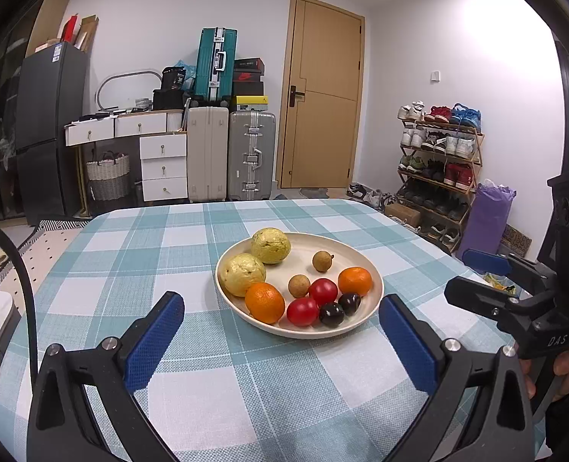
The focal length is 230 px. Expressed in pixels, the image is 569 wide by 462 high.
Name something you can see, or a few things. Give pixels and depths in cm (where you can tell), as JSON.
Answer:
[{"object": "shoe rack", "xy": [439, 166], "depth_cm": 181.9}, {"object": "cream plate", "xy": [347, 323]}, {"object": "table", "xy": [219, 367], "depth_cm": 19.6}]

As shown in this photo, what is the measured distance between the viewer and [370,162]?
3.071m

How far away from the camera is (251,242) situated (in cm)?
38.1

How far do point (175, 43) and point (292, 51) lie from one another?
135.6cm

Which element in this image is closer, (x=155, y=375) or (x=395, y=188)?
(x=155, y=375)

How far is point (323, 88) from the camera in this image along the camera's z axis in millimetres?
2561

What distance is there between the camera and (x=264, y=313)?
0.792 ft

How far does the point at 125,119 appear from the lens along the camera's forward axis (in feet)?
4.153

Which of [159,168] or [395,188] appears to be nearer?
[159,168]

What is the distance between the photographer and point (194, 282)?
1.027 ft

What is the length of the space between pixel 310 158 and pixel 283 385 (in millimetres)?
2972

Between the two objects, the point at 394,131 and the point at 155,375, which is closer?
the point at 155,375

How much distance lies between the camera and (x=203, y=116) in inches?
59.81

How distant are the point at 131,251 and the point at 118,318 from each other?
0.546ft

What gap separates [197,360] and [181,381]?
0.102 ft

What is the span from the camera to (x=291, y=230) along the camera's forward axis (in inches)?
19.41

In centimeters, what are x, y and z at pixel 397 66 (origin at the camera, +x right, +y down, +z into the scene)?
(145.8, -209.2, 217.4)

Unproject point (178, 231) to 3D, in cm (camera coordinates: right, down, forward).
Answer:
(-21.8, 0.1, 44.7)
